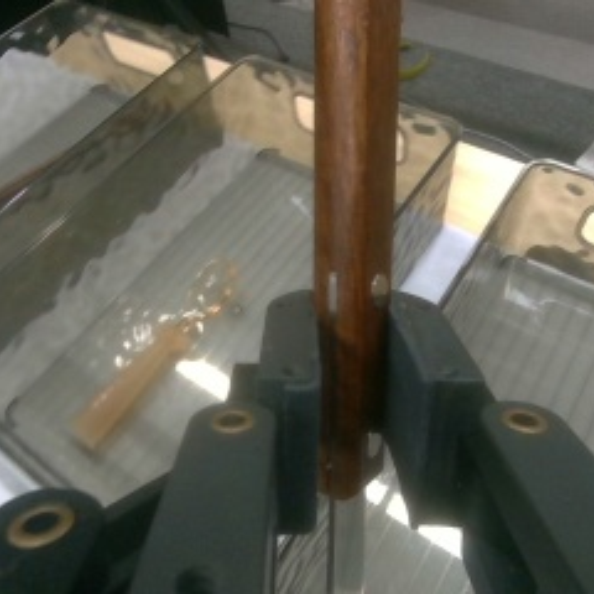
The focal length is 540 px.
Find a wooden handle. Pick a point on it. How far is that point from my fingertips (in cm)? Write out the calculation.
Where the fingertips would meet: pixel (343, 328), depth ≈ 11.2 cm
Wooden handle: pixel (110, 407), depth ≈ 29.0 cm
Ahead = object depth - fingertip depth = 29.0 - 11.2 = 17.8 cm
Right of the fingertips ≈ -11.2 cm
Down from the fingertips ≈ 5.3 cm
Straight-line distance = √(ahead² + right² + down²) = √(17.8² + (-11.2)² + 5.3²) = 21.7 cm
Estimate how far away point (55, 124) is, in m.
0.451
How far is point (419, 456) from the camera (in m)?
0.075
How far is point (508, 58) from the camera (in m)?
1.539
